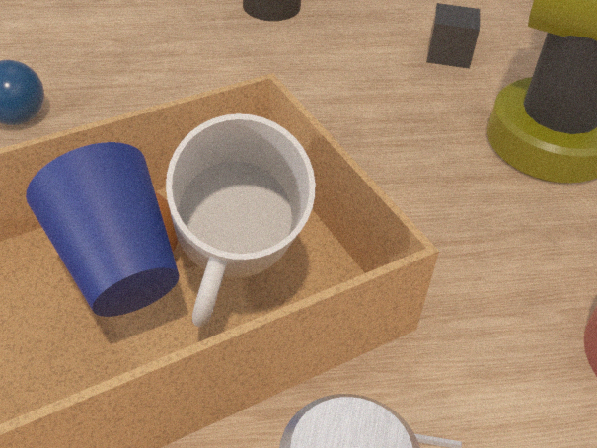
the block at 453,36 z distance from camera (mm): 672
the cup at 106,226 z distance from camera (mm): 378
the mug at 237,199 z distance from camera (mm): 472
